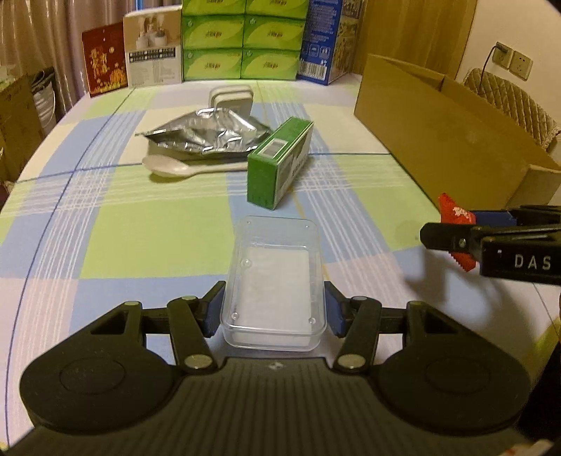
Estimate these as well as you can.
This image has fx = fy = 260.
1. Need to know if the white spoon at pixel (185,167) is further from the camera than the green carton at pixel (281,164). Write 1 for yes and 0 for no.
1
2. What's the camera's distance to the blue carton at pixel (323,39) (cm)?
approx. 48 cm
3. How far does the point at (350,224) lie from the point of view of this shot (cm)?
approx. 26 cm
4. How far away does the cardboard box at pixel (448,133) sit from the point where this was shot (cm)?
approx. 25 cm
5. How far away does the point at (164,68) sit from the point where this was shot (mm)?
approx. 460 mm
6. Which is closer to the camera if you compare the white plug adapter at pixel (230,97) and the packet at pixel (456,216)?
the packet
